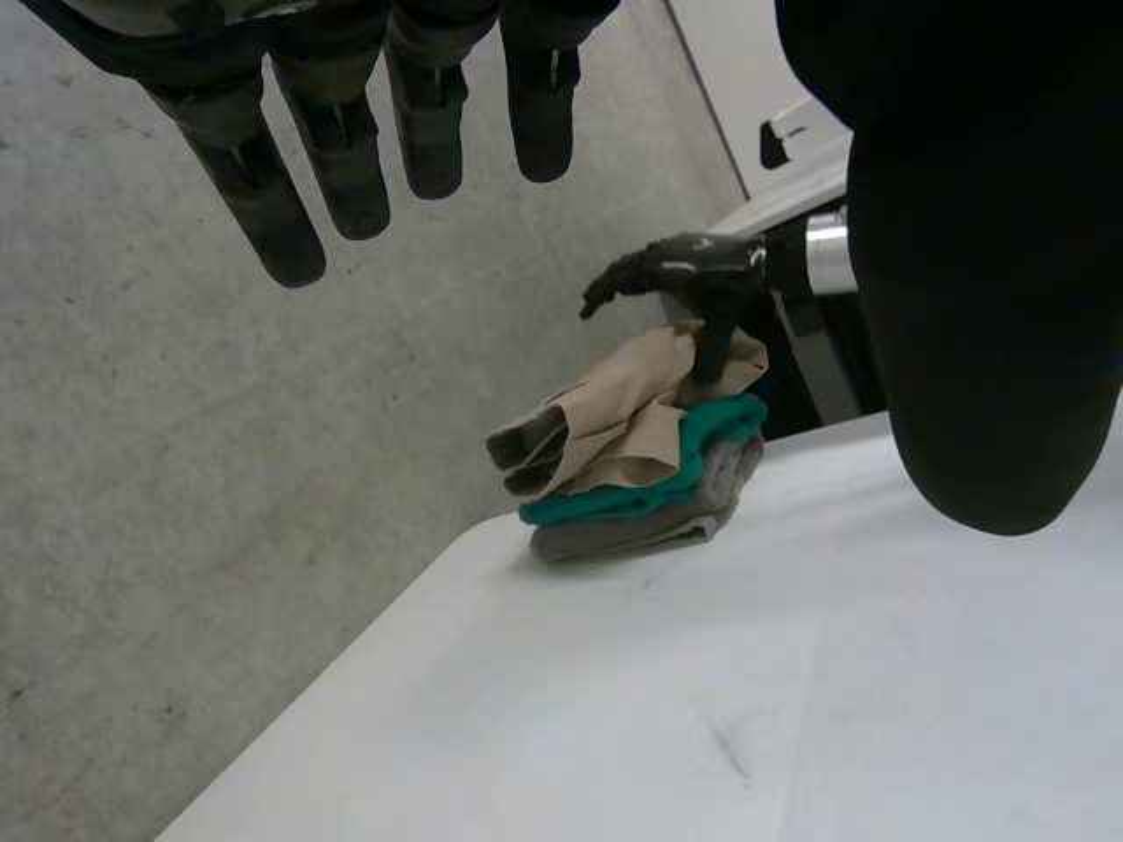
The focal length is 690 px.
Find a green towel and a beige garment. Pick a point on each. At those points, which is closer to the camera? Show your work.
Green towel: pixel (727, 420), depth: about 61.3 cm
Beige garment: pixel (606, 430), depth: about 54.3 cm
Compare the depths: 54.3 < 61.3
Answer: beige garment
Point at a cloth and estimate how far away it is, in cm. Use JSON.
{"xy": [685, 525], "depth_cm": 59.3}
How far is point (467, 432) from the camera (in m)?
1.031
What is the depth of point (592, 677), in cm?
48.4
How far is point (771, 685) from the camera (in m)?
0.397
